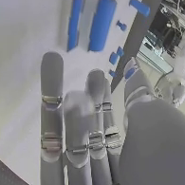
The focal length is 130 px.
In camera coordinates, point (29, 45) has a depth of 0.11 meters.
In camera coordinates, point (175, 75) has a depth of 0.35 meters.
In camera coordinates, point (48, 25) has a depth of 0.12 meters.
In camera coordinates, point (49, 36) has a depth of 0.13 meters.
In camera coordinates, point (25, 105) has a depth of 0.15 meters.
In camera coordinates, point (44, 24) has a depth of 0.12 meters.
